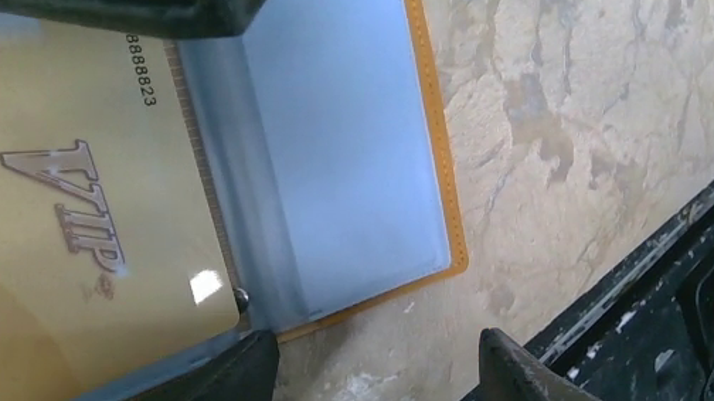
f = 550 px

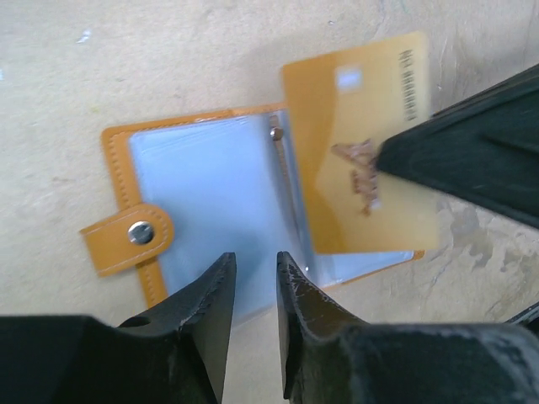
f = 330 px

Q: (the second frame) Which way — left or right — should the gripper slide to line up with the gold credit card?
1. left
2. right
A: 2.
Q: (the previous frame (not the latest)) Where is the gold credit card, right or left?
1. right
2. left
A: 2.
